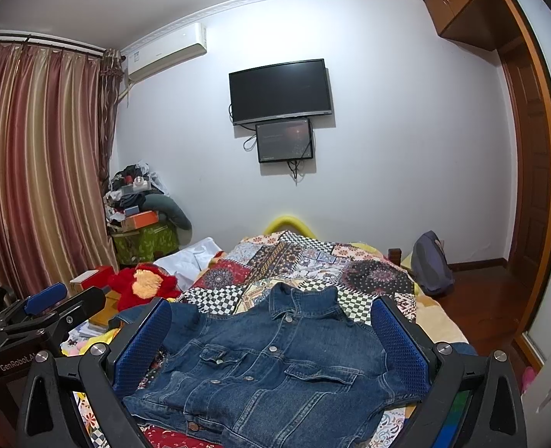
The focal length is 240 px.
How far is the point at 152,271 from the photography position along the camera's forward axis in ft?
2.843

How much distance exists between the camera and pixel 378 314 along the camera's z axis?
0.336 ft

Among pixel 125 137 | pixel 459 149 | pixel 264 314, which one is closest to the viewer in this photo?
pixel 264 314

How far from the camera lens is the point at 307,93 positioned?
1507mm

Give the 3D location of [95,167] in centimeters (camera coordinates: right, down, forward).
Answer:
(-158.5, -50.9, 161.2)

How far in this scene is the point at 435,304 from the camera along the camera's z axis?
0.523 metres

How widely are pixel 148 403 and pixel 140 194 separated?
5.649 ft

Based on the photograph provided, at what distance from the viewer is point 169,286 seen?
2.832 ft

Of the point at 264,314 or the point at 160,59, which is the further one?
the point at 160,59

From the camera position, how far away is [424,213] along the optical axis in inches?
62.91

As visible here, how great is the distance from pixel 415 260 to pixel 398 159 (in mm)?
756

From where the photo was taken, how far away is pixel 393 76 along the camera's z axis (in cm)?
137.2

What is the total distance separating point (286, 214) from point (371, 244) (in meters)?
0.712

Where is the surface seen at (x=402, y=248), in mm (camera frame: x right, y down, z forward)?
(1027, 196, 1710)

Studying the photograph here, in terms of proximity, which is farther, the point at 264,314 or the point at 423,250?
the point at 423,250

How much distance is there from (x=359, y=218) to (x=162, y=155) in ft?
5.784

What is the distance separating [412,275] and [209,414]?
1697 mm

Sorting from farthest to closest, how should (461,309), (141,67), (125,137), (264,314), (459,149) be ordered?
(125,137)
(141,67)
(459,149)
(461,309)
(264,314)

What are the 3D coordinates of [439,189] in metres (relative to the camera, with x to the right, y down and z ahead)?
(1.281, -0.274, 1.523)

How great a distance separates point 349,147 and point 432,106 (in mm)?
792

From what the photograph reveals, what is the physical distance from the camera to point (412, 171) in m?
1.542

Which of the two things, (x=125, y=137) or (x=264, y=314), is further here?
(x=125, y=137)

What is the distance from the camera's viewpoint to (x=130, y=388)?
0.059 metres
